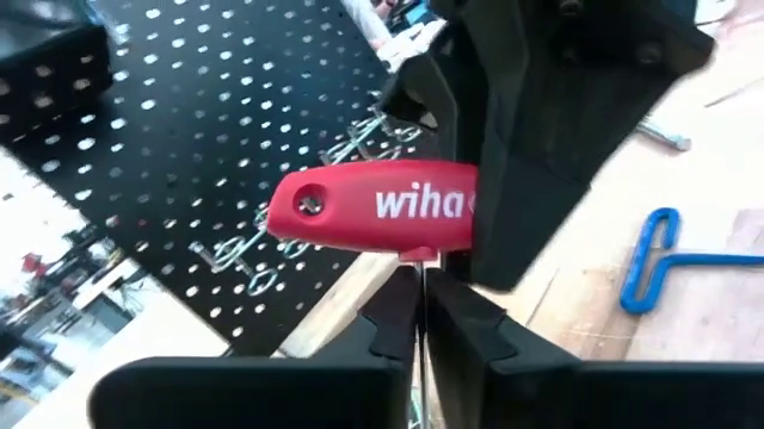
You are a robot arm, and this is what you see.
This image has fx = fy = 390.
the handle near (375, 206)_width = 1.0 in
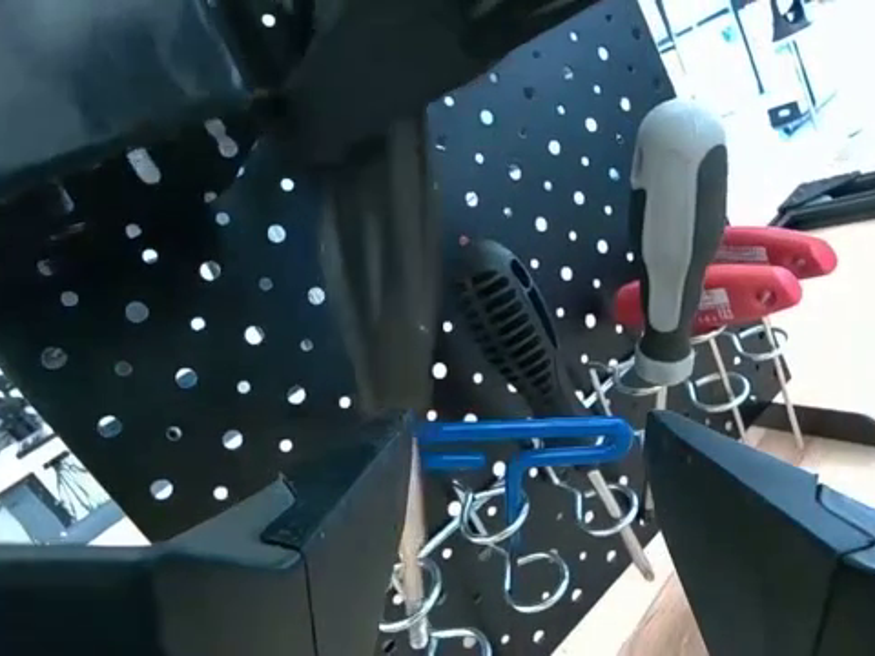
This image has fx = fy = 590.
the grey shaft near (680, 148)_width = 1.1 in
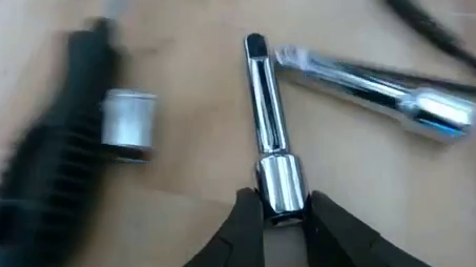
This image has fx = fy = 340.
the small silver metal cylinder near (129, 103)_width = 0.6 in
